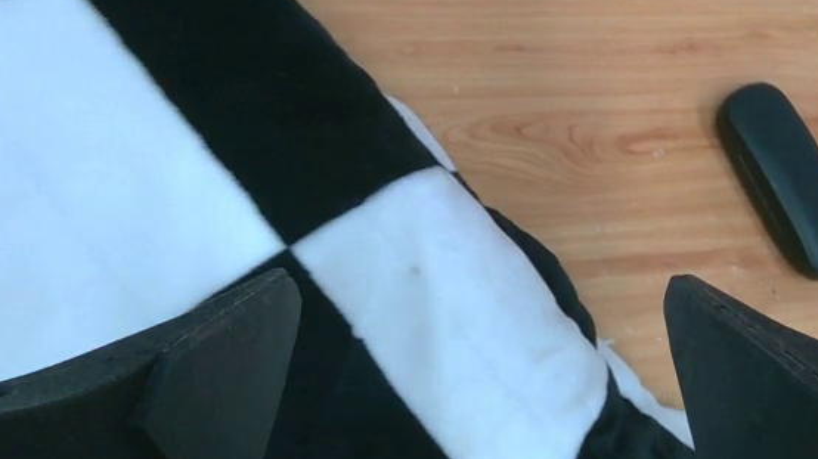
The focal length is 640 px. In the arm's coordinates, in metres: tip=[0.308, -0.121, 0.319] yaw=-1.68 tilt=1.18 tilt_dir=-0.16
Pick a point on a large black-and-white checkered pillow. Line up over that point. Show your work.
Large black-and-white checkered pillow: pixel (126, 140)
Spot straight below the gripper: (441, 333)
Error right in the image: about -0.128 m
Error up in the image: about 0.065 m
Image right, in the arm's axes = (cos(yaw), sin(yaw)) = (cos(-1.68), sin(-1.68)) = (-0.109, -0.994)
Image up, in the arm's axes = (-sin(yaw), cos(yaw)) = (0.994, -0.109)
Move = error right * image right + error up * image up = -0.128 * (-0.109, -0.994) + 0.065 * (0.994, -0.109) = (0.079, 0.120) m
Goal = tip + move = (0.308, -0.121) + (0.079, 0.120) = (0.387, -0.001) m
Length of the move = sqrt(0.079^2 + 0.120^2) = 0.144 m
Already lined up (within 0.02 m)? 0.144 >= 0.02, so no
